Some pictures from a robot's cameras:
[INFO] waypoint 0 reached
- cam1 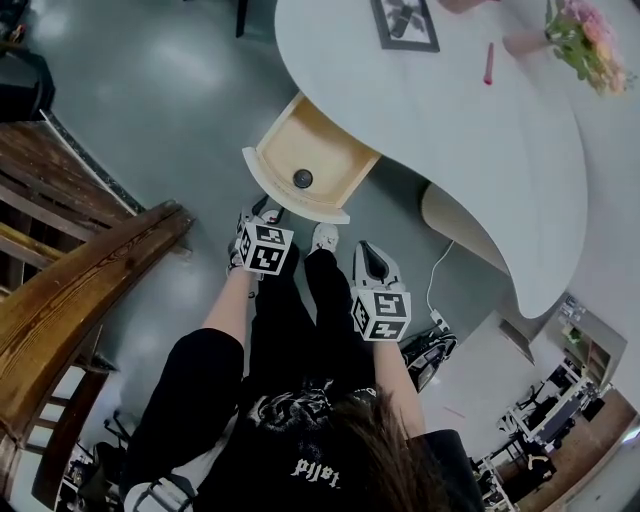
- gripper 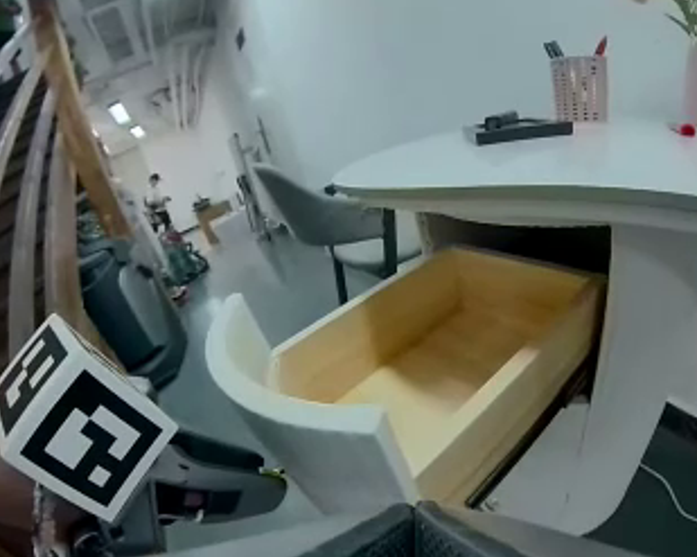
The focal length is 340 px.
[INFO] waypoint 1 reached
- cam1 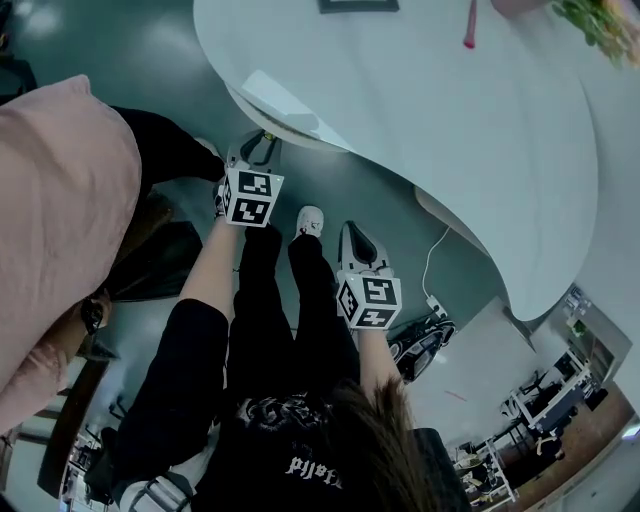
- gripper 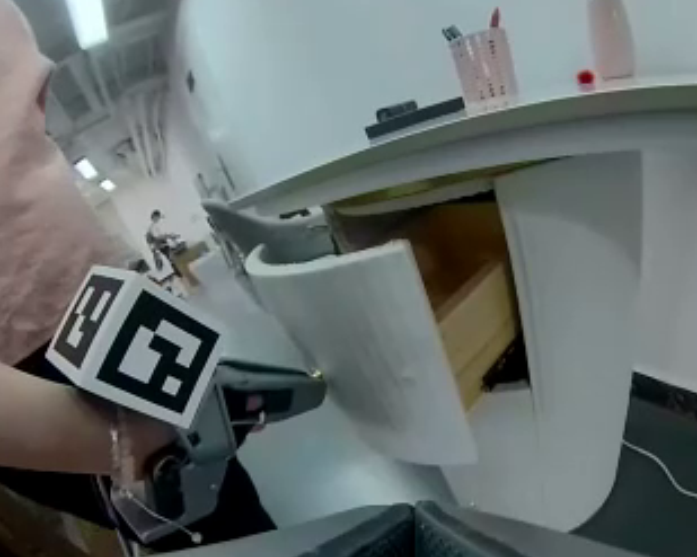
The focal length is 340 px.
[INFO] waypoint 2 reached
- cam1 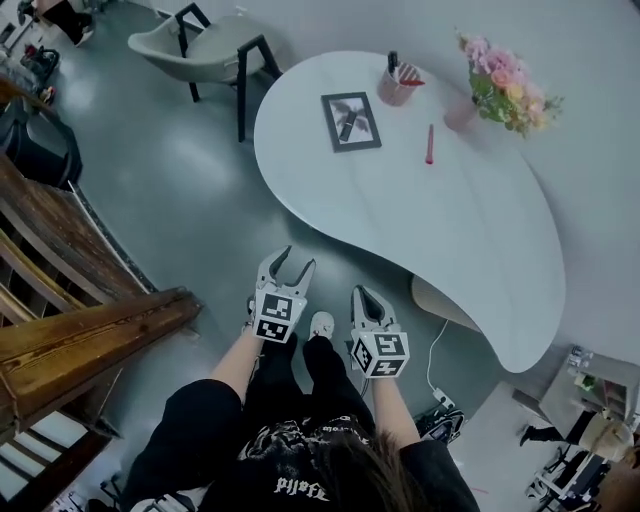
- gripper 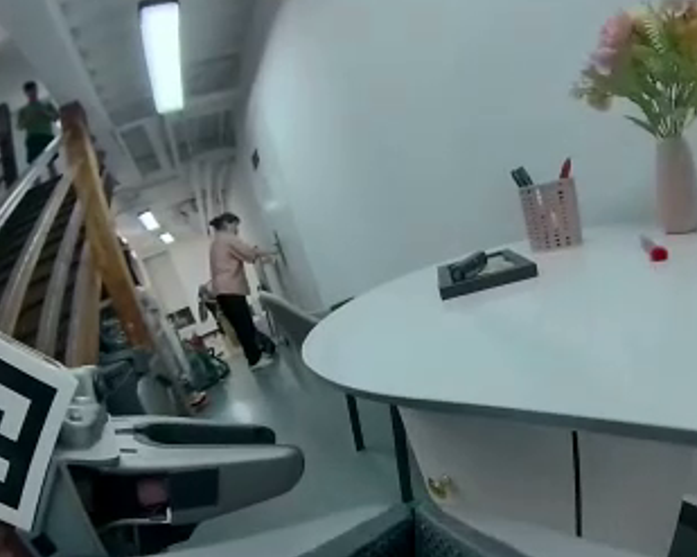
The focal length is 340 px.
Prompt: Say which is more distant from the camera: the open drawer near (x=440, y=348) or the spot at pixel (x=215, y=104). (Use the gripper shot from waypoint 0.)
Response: The spot at pixel (x=215, y=104).

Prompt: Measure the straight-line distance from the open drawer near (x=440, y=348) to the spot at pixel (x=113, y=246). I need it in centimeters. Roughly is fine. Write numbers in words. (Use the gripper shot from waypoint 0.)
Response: One hundred eighty-seven centimetres.

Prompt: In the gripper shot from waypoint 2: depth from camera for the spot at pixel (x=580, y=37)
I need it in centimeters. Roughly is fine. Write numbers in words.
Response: Fifty-two centimetres.

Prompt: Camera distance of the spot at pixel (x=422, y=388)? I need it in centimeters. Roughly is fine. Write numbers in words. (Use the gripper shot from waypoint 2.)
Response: Twenty centimetres.

